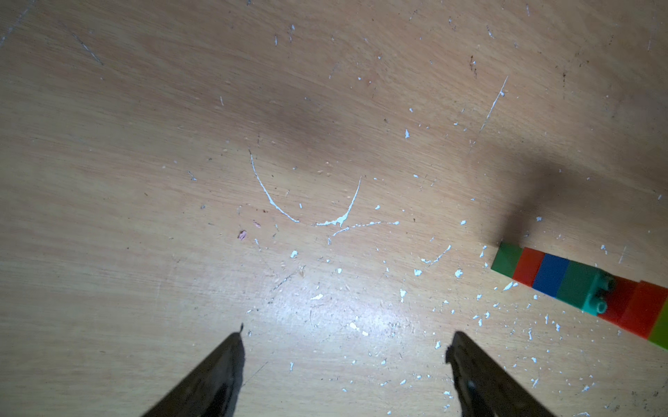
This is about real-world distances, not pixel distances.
| Euclidean the spot at (323, 43)–the spot at (245, 213) | 15.1 centimetres. |
| spatial distance the spot at (66, 335) to the spot at (565, 22) | 54.0 centimetres. |
| d_depth(the spot at (565, 22), the spot at (72, 348)) | 6.6 centimetres. |
| the spot at (323, 43) depth from viewpoint | 19.8 centimetres. |
| direct distance the spot at (545, 76)–the spot at (72, 348) | 50.0 centimetres. |
| the spot at (66, 335) camera range | 18.2 centimetres. |
| the spot at (245, 213) depth estimate | 20.1 centimetres. |
